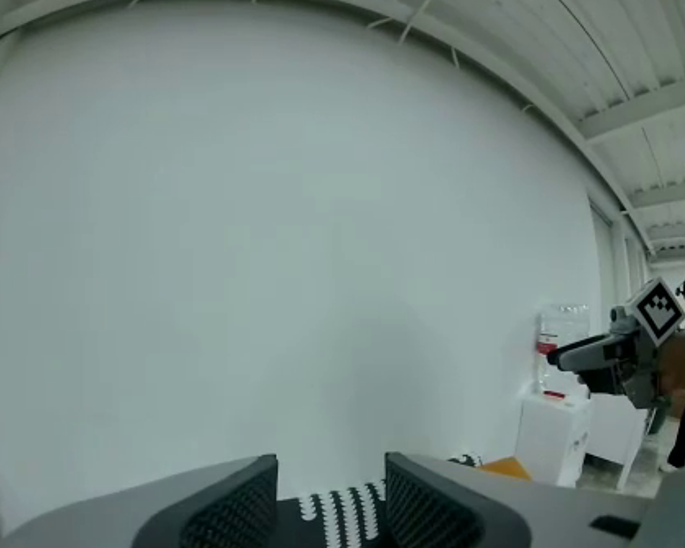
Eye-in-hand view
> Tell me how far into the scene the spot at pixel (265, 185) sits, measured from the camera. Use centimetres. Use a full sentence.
The spot at pixel (265, 185) sits 77.7cm from the camera.
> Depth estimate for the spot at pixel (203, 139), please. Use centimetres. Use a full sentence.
The spot at pixel (203, 139) has a depth from the camera of 74.4cm.
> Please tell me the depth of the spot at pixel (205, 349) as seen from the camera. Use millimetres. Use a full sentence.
The range from the camera to the spot at pixel (205, 349) is 612mm.
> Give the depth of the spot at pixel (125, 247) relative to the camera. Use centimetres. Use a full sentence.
In camera coordinates, the spot at pixel (125, 247) has a depth of 59.4cm.
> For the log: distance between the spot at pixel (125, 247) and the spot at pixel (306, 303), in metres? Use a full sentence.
distance from the spot at pixel (125, 247) to the spot at pixel (306, 303) is roughly 0.579m
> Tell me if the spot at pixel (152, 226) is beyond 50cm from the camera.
yep
